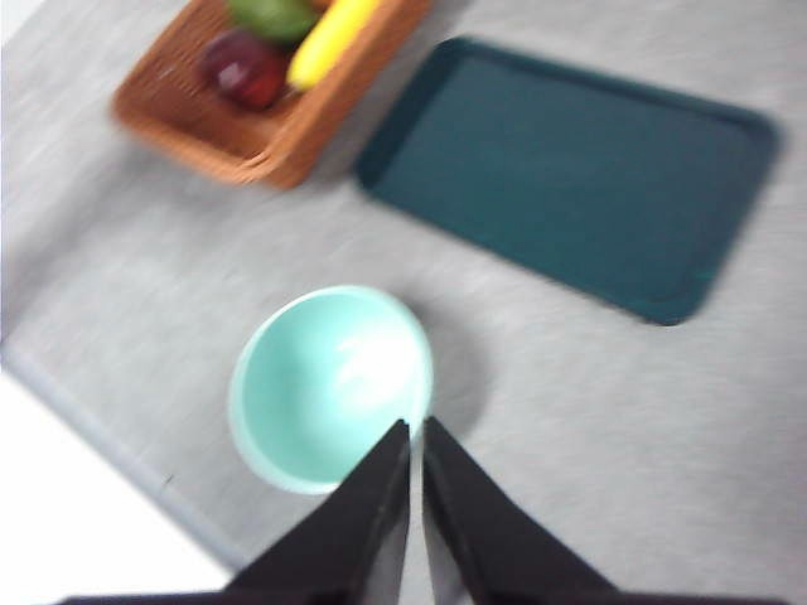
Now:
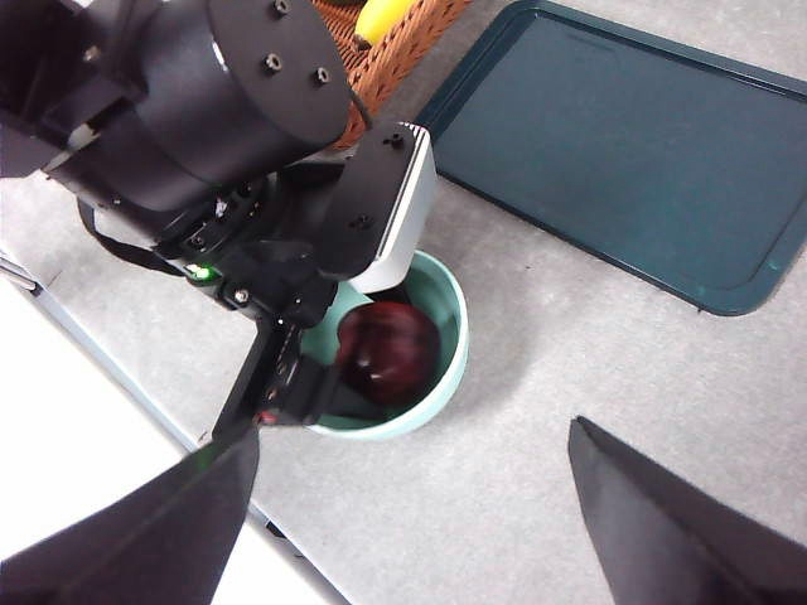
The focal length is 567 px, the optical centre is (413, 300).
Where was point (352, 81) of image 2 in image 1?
[290, 126]
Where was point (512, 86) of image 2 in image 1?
[449, 120]
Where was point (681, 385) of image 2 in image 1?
[630, 394]
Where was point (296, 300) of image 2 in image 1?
moved
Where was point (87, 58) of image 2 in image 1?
moved
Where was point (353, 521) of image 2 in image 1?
hidden
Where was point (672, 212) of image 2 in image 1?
[607, 230]
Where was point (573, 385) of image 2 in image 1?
[529, 403]
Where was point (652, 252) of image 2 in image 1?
[592, 270]
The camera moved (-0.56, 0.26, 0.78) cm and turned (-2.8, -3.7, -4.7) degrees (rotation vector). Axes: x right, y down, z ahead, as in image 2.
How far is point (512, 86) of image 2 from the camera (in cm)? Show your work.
Match in image 1: (449, 120)
Lens distortion: small
Without the rotation = (449, 120) rotated by (2.8, 3.7, 4.7) degrees = (503, 93)
Disparity in x = 503 - 512 = -9 px, too small to triangulate
Estimated depth ~ 42.7 cm
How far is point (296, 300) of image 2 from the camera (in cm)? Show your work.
Match in image 1: it moved, so can't triangulate
Estimated depth ~ 25.5 cm
